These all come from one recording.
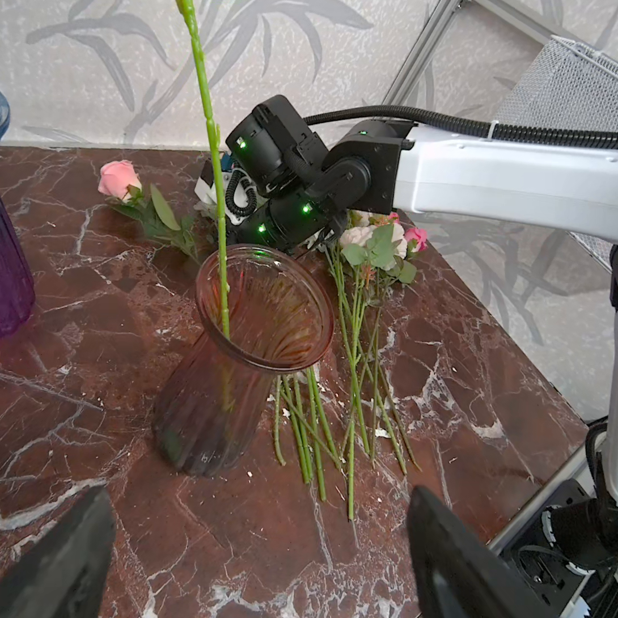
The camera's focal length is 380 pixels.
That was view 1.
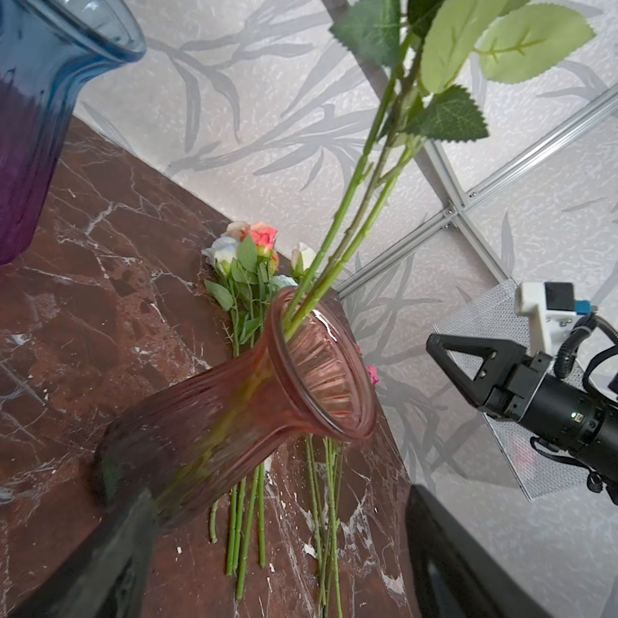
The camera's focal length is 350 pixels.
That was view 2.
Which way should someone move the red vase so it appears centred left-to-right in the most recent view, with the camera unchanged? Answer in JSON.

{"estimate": "right"}

